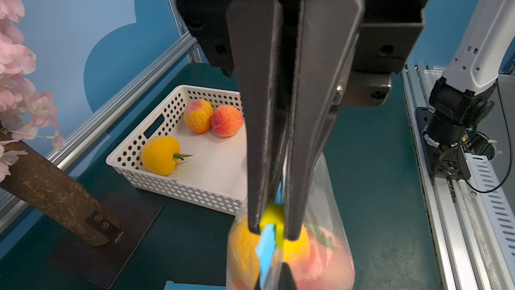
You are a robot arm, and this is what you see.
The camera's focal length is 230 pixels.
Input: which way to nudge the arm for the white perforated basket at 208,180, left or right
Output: Left.
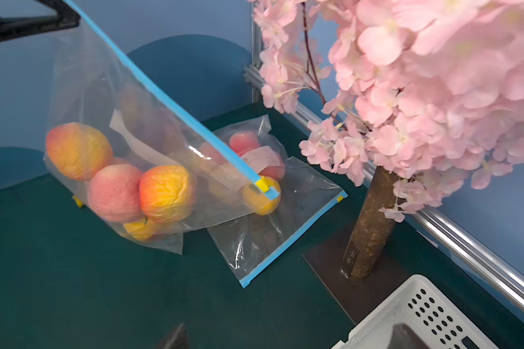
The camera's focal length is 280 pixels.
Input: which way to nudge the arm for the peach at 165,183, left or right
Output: Left.
